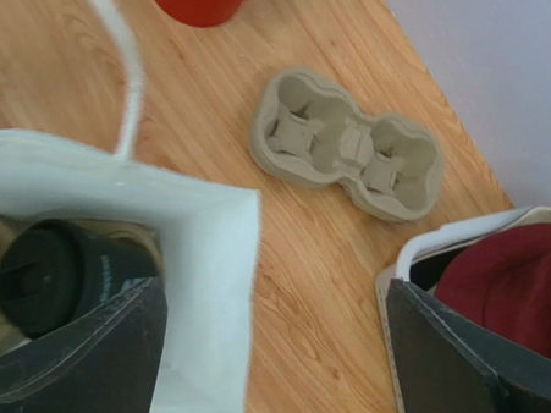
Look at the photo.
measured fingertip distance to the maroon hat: 16 inches
